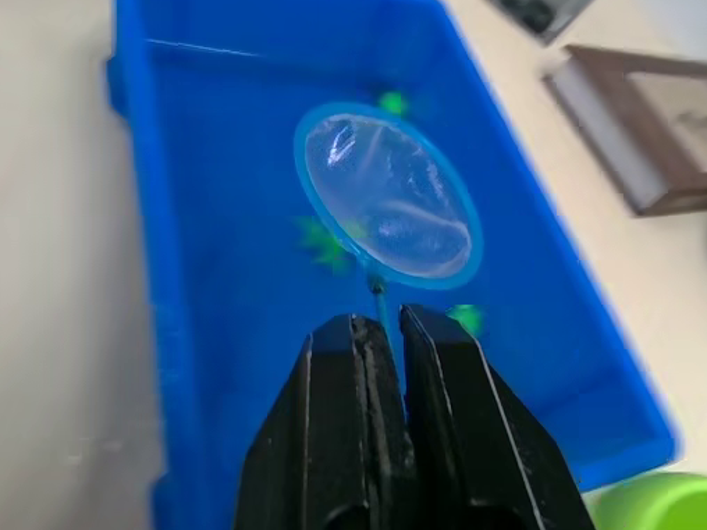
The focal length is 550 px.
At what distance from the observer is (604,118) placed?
46.7 centimetres

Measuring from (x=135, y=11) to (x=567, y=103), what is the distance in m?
0.392

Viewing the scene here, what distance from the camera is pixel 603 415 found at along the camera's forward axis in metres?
0.246

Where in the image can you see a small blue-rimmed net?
(388,199)

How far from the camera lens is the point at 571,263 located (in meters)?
0.256

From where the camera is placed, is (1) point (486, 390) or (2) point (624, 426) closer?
(1) point (486, 390)

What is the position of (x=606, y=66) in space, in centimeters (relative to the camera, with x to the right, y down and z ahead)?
(22.9, -18.1, 49.3)

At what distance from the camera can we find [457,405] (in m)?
0.065

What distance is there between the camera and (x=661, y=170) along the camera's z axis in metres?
0.437

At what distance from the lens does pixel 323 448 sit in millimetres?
60

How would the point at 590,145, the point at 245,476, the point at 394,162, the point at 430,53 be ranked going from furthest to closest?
the point at 590,145 > the point at 430,53 > the point at 394,162 > the point at 245,476

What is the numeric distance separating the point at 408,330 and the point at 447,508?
28mm

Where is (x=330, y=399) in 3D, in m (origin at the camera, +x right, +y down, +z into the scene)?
(-0.003, 0.016, 0.066)

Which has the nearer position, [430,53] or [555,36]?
[430,53]

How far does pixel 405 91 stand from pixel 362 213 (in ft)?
0.648

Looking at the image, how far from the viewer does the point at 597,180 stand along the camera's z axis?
45.7 cm

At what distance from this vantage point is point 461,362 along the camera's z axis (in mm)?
71

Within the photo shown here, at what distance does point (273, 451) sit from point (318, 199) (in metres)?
0.124
